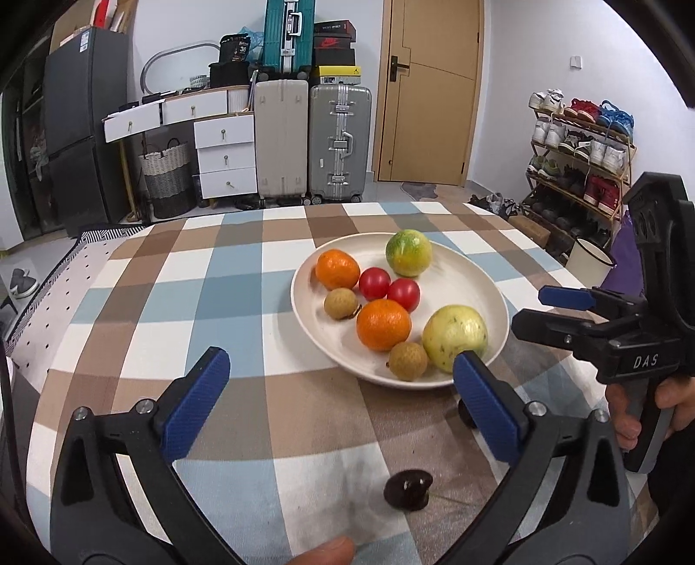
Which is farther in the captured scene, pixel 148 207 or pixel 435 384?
pixel 148 207

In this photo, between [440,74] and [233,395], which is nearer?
[233,395]

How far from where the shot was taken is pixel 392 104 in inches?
77.01

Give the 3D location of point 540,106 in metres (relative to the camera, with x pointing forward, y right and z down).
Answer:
(1.180, 1.389, -1.156)

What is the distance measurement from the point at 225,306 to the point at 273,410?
137 millimetres

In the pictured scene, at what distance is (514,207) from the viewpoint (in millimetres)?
1763

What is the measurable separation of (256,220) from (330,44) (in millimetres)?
1665

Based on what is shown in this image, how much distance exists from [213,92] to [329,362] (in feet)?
5.80

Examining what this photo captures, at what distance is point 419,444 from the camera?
166 mm

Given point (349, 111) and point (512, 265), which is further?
point (349, 111)

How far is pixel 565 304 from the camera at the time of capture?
0.555 ft

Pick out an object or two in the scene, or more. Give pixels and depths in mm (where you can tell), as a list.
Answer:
- green-yellow fruit (408, 253): 290 mm
- cream plate (474, 278): 303 mm
- fridge (83, 139)
- shoe rack (578, 161)
- yellow-green fruit (455, 333): 188 mm

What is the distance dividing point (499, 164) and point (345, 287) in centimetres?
254.3

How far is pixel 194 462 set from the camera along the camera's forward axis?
0.14m

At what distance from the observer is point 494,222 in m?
0.51

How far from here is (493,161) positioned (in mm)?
2127

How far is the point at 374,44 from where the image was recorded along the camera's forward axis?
1.60 metres

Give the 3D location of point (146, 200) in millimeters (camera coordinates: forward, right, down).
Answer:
(1665, -1543, -581)
